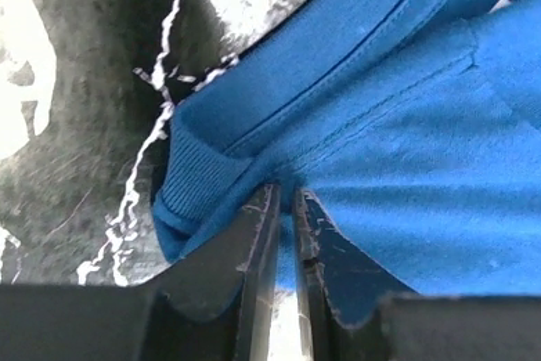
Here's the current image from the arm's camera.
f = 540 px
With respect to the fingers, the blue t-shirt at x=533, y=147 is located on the right.
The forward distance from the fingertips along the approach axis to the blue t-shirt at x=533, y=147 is 0.030 m.
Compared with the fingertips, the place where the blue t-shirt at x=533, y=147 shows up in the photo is higher.
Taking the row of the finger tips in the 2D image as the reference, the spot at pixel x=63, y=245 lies below it.
